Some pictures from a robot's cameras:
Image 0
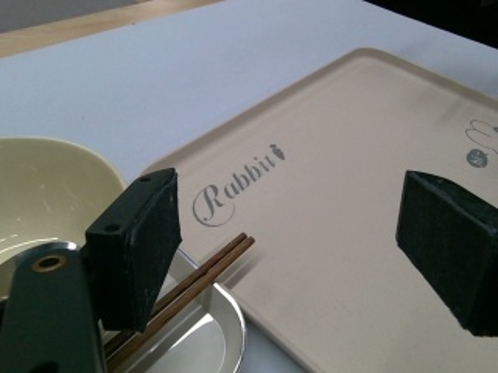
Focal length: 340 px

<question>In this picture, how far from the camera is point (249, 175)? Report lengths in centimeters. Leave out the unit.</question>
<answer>25.9</answer>
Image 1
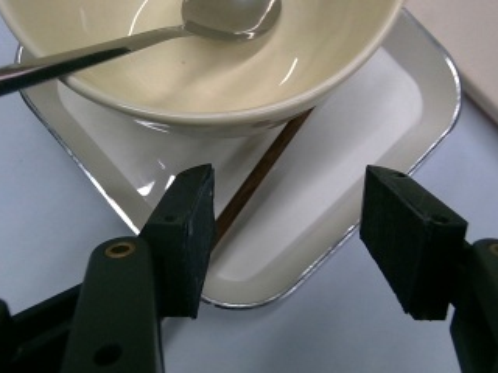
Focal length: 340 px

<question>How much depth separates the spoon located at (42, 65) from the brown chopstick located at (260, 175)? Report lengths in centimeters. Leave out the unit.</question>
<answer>7.0</answer>
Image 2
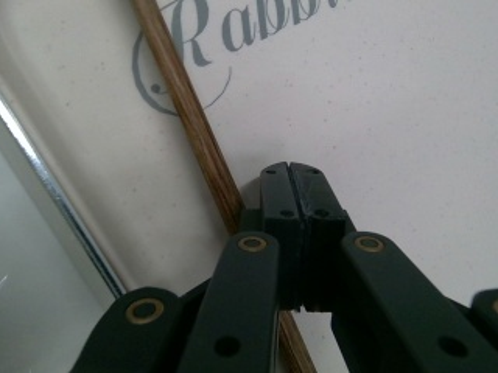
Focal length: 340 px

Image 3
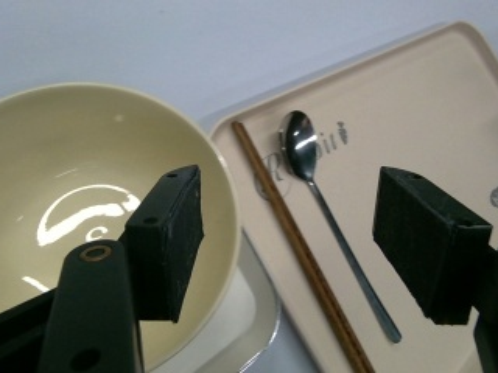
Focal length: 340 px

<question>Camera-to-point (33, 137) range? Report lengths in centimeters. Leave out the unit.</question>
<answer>15.4</answer>
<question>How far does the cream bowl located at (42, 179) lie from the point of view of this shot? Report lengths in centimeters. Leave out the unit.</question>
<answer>17.3</answer>
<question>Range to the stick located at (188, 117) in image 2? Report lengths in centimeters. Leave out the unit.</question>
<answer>9.7</answer>
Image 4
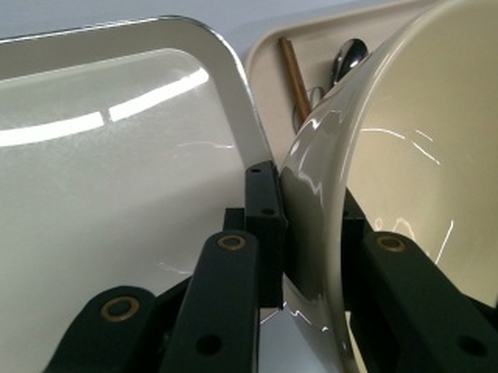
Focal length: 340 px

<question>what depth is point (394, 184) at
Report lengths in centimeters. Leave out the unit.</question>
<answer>12.7</answer>
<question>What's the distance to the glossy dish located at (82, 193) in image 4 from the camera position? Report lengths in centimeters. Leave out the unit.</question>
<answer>14.9</answer>
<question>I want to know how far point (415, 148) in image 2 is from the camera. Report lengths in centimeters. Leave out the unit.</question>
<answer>12.8</answer>
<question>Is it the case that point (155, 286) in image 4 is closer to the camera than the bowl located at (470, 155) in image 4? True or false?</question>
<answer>False</answer>
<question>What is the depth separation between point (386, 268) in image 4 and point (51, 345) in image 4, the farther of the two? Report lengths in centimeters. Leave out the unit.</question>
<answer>8.2</answer>
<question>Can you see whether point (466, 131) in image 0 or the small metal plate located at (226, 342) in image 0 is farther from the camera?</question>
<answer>point (466, 131) in image 0</answer>
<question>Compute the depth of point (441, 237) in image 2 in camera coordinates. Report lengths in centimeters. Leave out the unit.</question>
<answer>13.3</answer>
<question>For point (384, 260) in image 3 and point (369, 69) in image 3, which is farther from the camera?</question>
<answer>point (369, 69) in image 3</answer>
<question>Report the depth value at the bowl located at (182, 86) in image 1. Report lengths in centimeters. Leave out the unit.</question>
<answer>14.6</answer>
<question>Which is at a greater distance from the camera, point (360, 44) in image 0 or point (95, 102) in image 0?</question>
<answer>point (360, 44) in image 0</answer>
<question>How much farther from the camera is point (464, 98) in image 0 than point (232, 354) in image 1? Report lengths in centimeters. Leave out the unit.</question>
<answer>24.9</answer>
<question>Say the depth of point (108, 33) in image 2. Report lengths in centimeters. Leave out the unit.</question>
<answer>9.3</answer>
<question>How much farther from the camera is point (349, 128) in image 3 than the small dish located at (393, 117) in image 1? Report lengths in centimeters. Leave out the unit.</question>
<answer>12.3</answer>
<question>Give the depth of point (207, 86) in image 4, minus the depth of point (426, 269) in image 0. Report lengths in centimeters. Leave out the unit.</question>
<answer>8.8</answer>
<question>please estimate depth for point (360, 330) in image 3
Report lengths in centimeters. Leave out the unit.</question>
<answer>23.6</answer>
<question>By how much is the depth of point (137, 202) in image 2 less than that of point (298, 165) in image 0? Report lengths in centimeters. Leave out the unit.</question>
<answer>17.7</answer>
